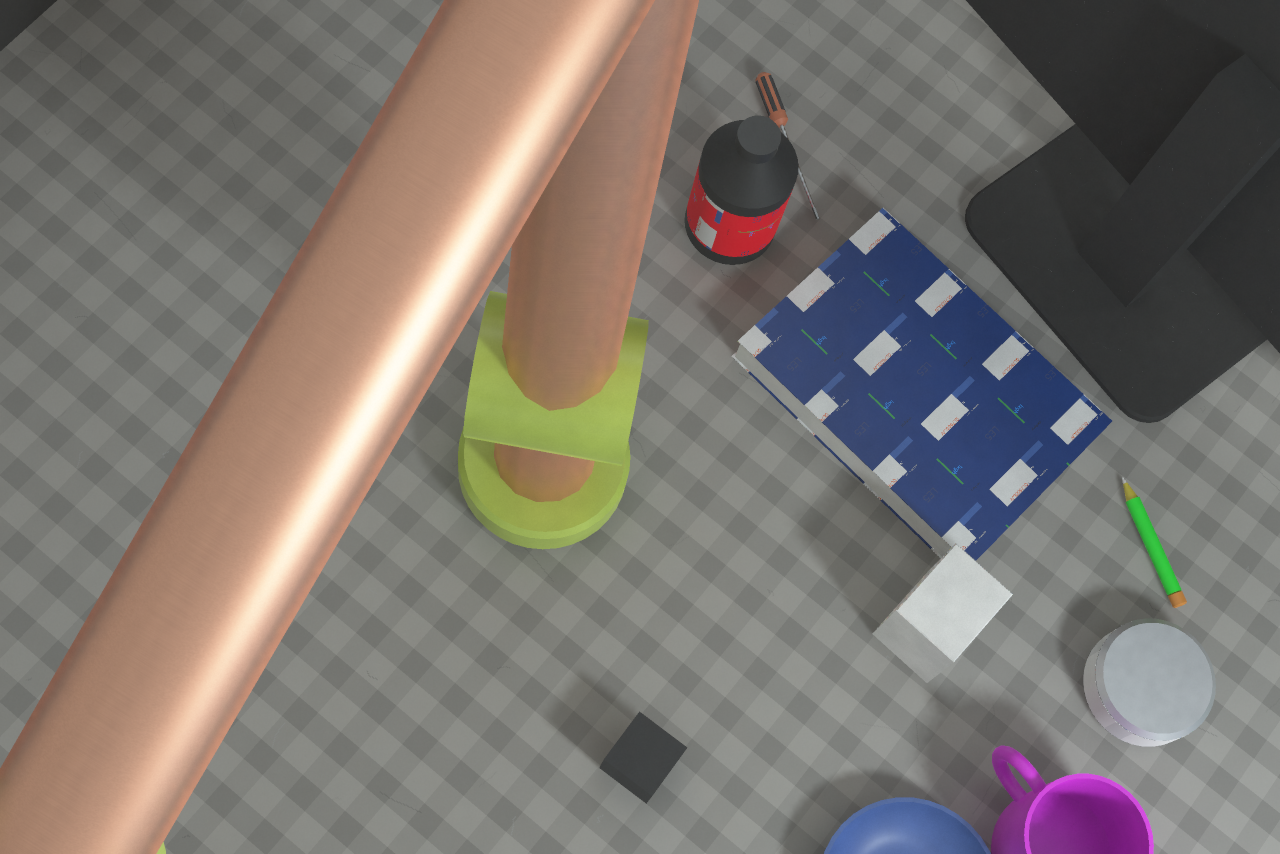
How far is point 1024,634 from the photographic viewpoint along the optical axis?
1.307 m

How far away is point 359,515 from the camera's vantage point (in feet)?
4.226

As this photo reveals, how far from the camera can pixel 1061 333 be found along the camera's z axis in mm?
1374

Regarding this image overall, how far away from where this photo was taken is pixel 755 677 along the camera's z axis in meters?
1.278

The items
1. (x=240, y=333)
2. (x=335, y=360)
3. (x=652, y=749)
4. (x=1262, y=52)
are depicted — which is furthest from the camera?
(x=240, y=333)

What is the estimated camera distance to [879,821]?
1241 millimetres

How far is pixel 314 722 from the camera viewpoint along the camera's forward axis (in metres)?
1.240

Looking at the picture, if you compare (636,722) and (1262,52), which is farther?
(636,722)

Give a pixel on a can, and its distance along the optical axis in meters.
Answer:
(1149, 682), 1.268 meters

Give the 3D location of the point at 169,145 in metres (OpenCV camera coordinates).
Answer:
(-0.347, -0.208, 1.364)

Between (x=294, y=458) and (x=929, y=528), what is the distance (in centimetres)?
69.9

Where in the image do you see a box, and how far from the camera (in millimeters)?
(942, 614), 1228 millimeters

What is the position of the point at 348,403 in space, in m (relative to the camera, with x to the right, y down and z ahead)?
(-0.109, -0.009, 0.689)

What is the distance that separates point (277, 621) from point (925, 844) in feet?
2.178

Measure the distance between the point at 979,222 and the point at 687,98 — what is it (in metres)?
0.241

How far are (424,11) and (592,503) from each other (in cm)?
42.2

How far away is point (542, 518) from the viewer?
126.4 centimetres

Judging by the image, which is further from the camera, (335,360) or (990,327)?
(990,327)

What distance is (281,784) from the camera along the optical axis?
122.5 centimetres
